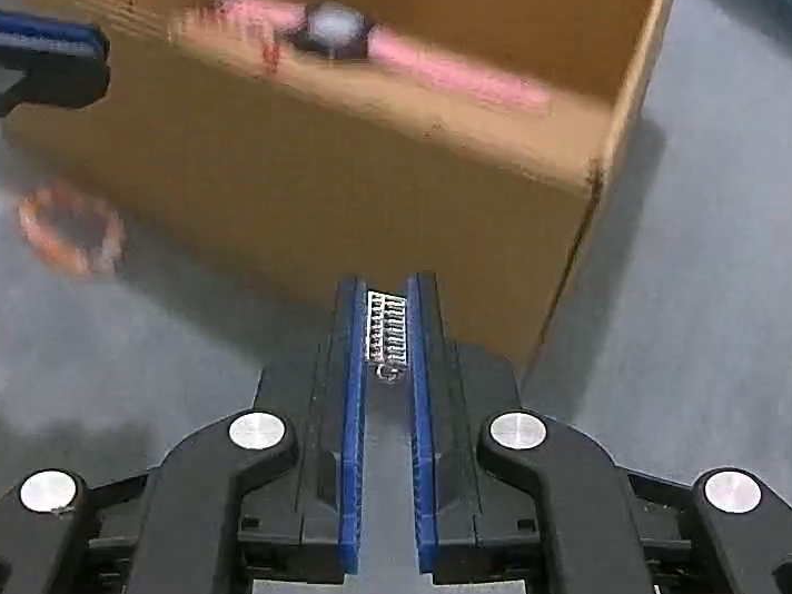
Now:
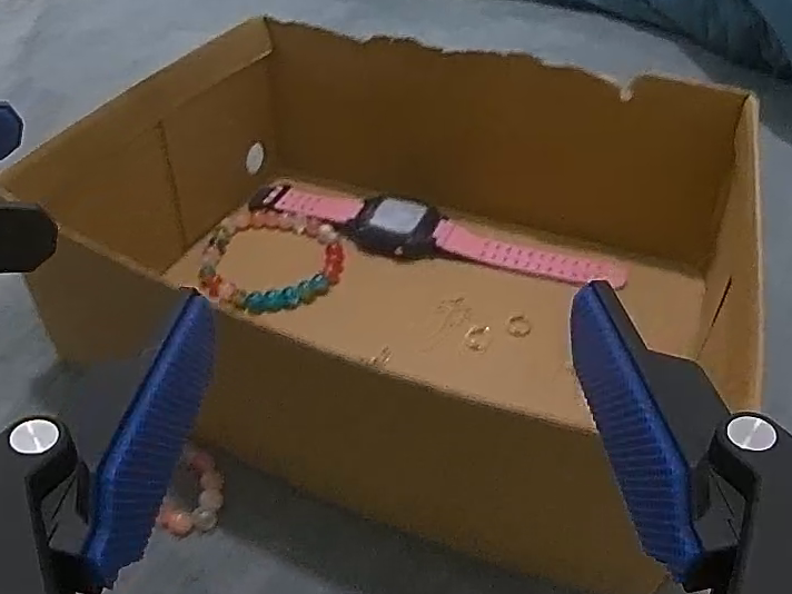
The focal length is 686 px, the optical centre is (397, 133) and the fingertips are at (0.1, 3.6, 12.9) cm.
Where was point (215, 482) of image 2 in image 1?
[118, 234]
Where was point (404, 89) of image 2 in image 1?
out of view
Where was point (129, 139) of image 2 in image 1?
out of view
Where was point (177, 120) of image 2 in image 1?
out of view
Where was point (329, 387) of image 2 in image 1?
[240, 123]
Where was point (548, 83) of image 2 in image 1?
out of view
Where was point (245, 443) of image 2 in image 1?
[154, 205]
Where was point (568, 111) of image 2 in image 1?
out of view
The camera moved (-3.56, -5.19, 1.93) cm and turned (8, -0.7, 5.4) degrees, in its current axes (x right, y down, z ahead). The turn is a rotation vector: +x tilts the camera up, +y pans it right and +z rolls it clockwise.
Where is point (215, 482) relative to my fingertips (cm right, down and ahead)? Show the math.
Match in image 1: (118, 234)
Lens distortion: too large to triangulate
Depth ~ 24.8 cm
Right of the camera ~ -7.5 cm
Down from the camera ~ 14.3 cm
Offset = (right, down, depth) - fingertips = (-7.5, 14.3, 24.8) - (0.1, 3.6, 12.9) = (-7.6, 10.7, 11.9) cm
Between the fingers? no
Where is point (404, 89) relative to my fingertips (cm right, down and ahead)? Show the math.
Match in image 1: out of view, so can't triangulate
Depth ~ 39.2 cm
Right of the camera = (x - centre x) * depth / focal length = (404 - 397) * 39.2 / 686 = 0.4 cm
Down from the camera = (y - centre y) * depth / focal length = (89 - 133) * 39.2 / 686 = -2.5 cm
Offset = (right, down, depth) - fingertips = (0.4, -2.5, 39.2) - (0.1, 3.6, 12.9) = (0.3, -6.1, 26.3) cm
Between the fingers? no
